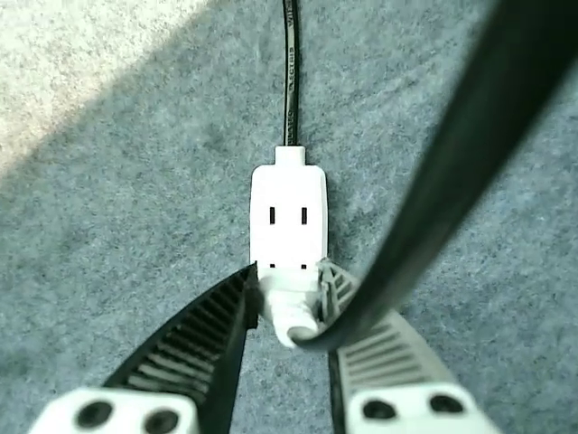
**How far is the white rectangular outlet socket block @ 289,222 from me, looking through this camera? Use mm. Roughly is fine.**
About 150 millimeters

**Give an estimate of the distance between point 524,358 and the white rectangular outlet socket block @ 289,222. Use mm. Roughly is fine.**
About 121 millimeters

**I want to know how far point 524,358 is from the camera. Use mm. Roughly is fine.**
About 178 millimeters

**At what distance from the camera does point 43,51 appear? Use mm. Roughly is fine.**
About 164 millimeters

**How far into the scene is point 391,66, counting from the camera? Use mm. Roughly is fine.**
About 156 millimeters

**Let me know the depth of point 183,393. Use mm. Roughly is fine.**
About 79 millimeters

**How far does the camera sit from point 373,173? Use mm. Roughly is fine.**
About 165 millimeters

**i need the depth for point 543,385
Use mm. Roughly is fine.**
About 181 millimeters

